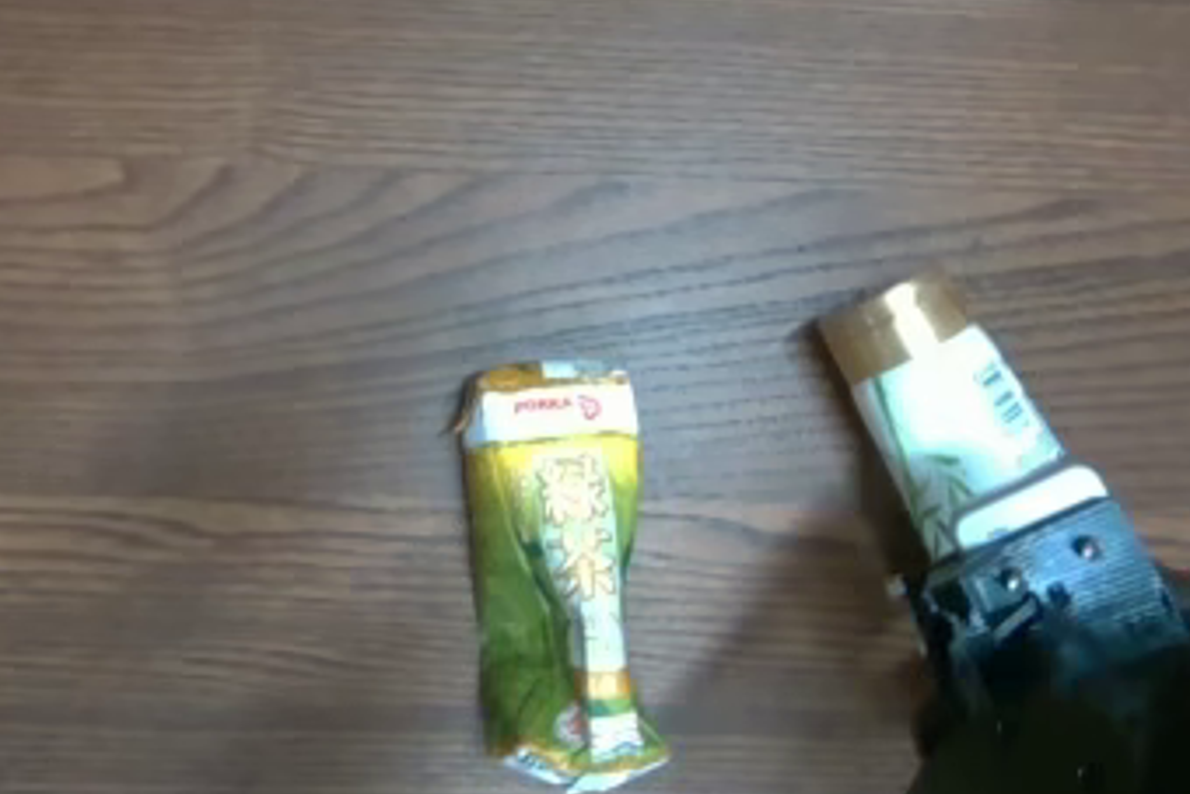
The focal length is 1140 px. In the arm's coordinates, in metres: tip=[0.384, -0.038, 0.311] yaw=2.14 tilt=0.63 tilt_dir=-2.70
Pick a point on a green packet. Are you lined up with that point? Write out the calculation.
Green packet: at (554, 445)
Going straight down, the gripper lands at: (440, 545)
Gap right in the image ~ 0.035 m
Gap up in the image ~ 0.033 m
Image right, in the arm's axes = (cos(yaw), sin(yaw)) = (cos(2.14), sin(2.14)) = (-0.539, 0.842)
Image up, in the arm's axes = (-sin(yaw), cos(yaw)) = (-0.842, -0.539)
Move = gap right * image right + gap up * image up = 0.035 * (-0.539, 0.842) + 0.033 * (-0.842, -0.539) = (-0.047, 0.012) m
Target = tip + move = (0.384, -0.038) + (-0.047, 0.012) = (0.337, -0.026) m
Length of the move = sqrt((-0.047)**2 + 0.012**2) = 0.049 m
Lined up (within 0.02 m)? 0.049 >= 0.02, so no
